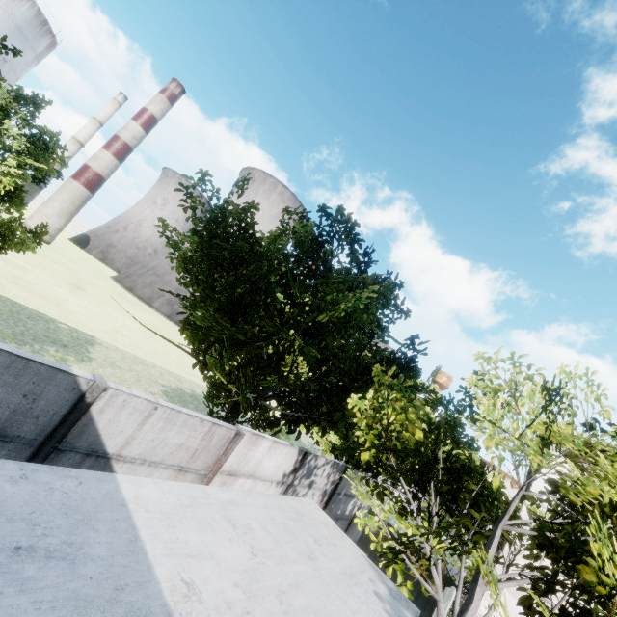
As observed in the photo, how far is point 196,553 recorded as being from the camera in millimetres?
2660

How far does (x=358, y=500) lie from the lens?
39.0ft

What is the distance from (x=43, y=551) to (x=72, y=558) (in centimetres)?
17

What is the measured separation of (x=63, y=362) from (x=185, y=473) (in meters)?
11.9

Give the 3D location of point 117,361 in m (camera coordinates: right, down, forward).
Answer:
(-11.58, 3.18, 18.67)

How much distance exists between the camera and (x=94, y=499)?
2506 millimetres

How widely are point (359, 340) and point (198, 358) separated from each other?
4.83 m

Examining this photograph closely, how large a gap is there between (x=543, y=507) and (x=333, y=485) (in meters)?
10.7

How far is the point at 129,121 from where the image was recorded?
5625 cm

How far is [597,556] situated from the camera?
3.78 m

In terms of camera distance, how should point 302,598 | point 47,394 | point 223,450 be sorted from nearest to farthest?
point 302,598, point 47,394, point 223,450

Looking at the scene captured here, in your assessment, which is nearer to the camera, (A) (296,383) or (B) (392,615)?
(B) (392,615)

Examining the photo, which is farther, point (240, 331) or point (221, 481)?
point (240, 331)

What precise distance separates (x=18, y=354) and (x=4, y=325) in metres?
14.3

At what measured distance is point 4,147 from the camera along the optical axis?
28.7 ft

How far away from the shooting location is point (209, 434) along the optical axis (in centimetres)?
556

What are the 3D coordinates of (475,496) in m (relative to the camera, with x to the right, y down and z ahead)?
(3.98, 4.49, 7.34)

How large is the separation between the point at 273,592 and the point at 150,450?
2.99 m

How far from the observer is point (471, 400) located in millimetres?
7703

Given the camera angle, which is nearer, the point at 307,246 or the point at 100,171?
the point at 307,246

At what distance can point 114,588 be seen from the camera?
194 centimetres

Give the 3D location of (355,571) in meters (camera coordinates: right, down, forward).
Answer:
(0.64, 3.61, 4.24)

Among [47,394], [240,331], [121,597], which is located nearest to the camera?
[121,597]
